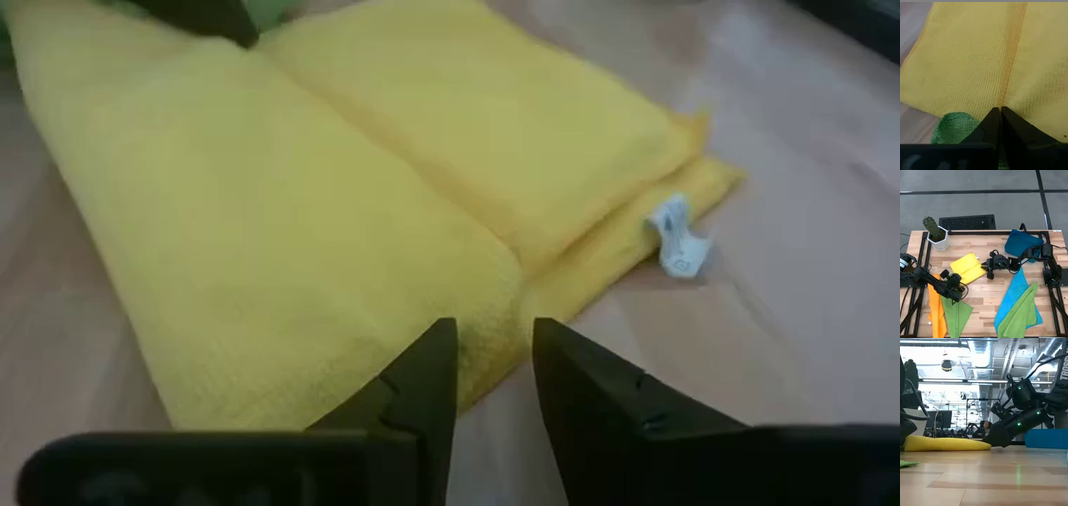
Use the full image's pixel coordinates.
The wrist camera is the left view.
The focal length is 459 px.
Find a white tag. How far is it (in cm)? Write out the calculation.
Position in the image: (679, 240)
Opposite edges: (658, 205), (696, 272)
Apparent size = sqrt((696 - 658)**2 + (272 - 205)**2) = 77 px
Real size ~ 2.4 cm
Depth = focal length * real size / apparent size = 459 * 2.4 / 77 = 14.3 cm
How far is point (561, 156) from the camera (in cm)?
16.2
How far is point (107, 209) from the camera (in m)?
0.13
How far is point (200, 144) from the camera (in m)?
0.14
